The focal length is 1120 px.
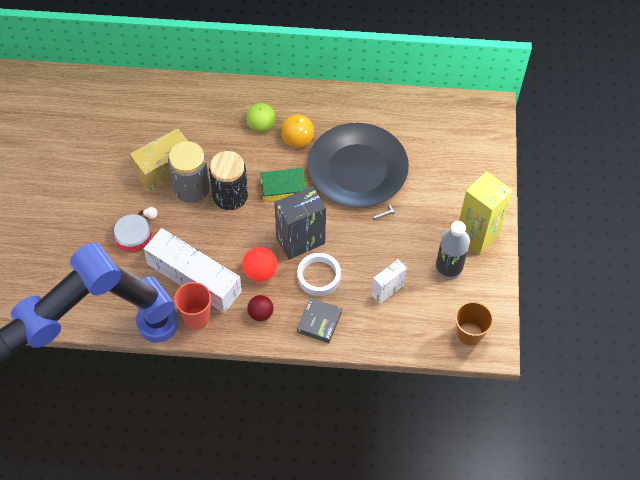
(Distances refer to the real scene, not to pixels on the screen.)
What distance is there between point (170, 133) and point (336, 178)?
1.305 feet

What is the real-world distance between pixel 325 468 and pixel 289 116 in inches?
38.68

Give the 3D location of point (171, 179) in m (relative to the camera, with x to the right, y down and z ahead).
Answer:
(-0.337, -0.137, 2.532)

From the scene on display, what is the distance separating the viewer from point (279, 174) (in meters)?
2.580

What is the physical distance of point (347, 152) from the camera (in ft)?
8.669

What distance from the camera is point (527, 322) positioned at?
10.689 ft

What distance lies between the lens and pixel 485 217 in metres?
2.384

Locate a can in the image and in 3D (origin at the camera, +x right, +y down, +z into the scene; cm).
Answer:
(132, 233), at (-41.8, -1.4, 249.1)

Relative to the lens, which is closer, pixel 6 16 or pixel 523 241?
pixel 6 16

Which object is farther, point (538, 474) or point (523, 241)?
point (523, 241)

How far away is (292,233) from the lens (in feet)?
7.898

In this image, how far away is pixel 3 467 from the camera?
119.09 inches

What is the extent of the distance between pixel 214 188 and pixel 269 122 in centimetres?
23.8

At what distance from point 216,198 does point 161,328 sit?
340 mm

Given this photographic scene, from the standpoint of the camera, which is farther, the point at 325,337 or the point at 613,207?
the point at 613,207

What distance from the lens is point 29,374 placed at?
3.160m

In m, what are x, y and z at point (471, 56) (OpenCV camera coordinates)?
(0.358, -0.433, 2.637)

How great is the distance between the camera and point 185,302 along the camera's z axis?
7.877 feet
